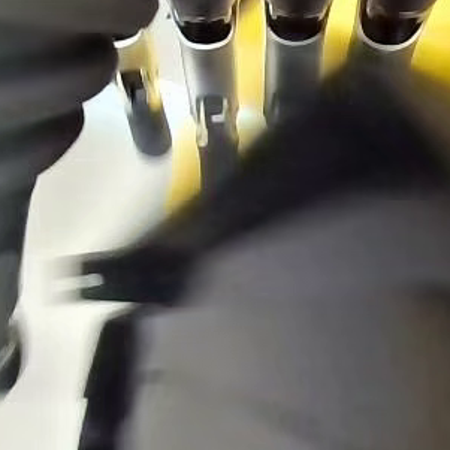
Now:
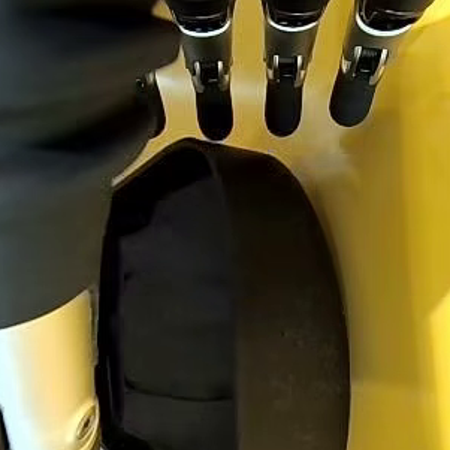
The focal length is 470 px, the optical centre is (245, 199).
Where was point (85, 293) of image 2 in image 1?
on the gripper
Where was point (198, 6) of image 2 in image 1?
on the gripper
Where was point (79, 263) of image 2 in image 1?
on the gripper
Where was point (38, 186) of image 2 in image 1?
on the gripper
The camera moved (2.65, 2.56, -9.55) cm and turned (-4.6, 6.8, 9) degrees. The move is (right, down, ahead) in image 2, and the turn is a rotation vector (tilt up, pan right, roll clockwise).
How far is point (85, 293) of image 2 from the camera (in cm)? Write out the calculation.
Match in image 1: it moves with the camera, so can't triangulate
Depth ≈ 7.8 cm
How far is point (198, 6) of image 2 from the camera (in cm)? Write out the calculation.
Match in image 1: it moves with the camera, so can't triangulate
Depth ≈ 11.8 cm
